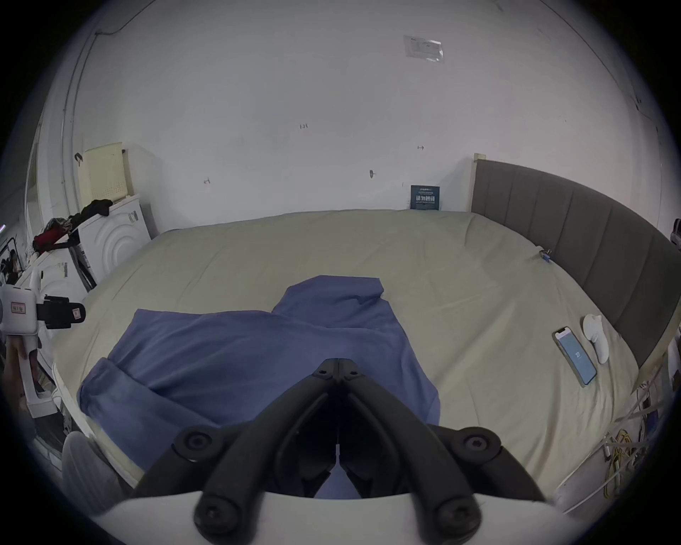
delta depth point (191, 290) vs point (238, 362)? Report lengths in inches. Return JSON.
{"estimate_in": 7.5}
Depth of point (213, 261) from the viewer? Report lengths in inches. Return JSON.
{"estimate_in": 22.8}
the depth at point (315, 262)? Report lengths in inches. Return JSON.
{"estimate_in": 20.9}
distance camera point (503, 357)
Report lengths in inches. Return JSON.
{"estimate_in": 9.5}
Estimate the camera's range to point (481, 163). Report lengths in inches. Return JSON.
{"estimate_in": 30.2}
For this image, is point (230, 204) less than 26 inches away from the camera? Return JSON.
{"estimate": false}
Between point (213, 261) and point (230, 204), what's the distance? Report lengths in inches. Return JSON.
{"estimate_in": 25.5}
